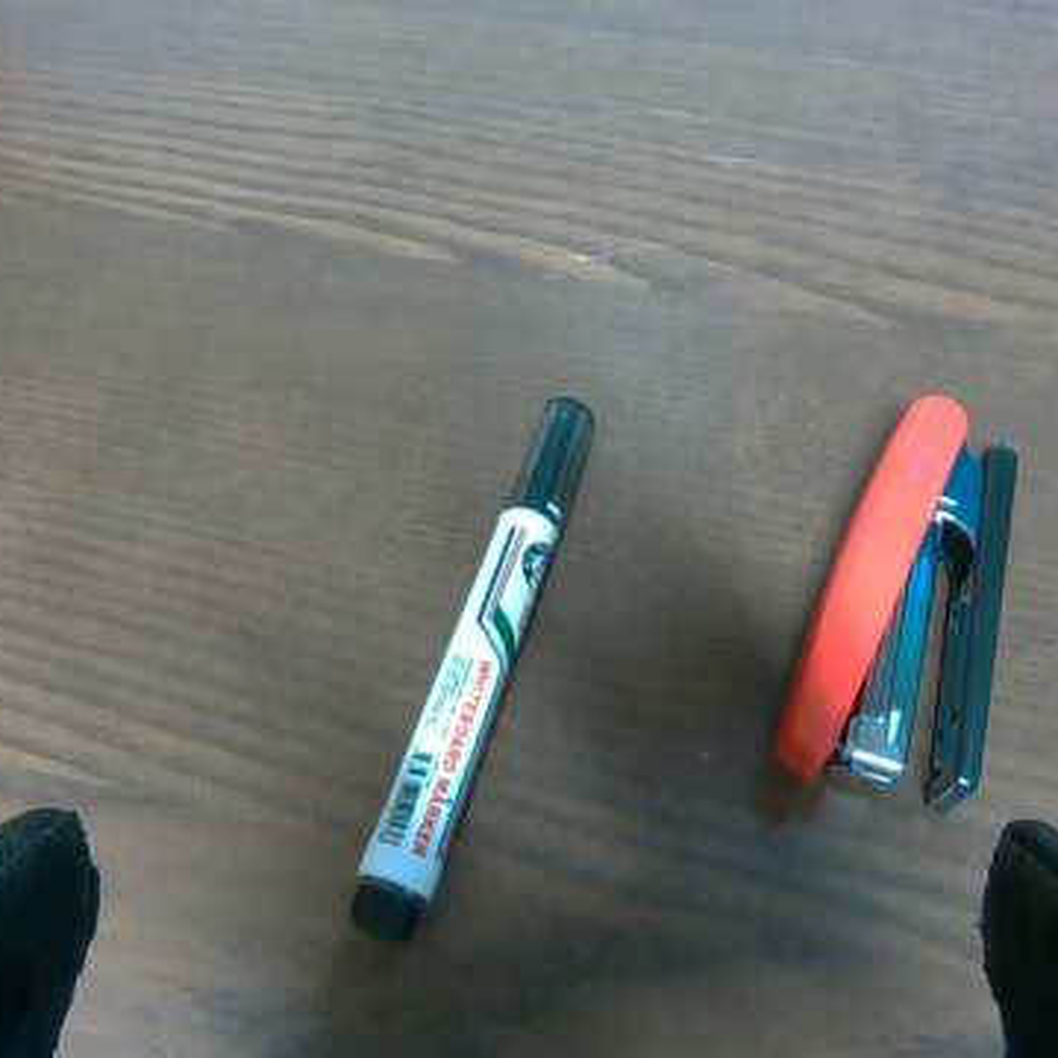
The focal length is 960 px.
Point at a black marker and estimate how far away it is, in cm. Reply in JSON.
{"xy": [471, 677], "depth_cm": 20.9}
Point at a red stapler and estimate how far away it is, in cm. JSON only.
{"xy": [894, 624], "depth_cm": 21.5}
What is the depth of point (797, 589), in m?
0.237
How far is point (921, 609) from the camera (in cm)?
21.8
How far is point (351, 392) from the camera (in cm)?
27.3
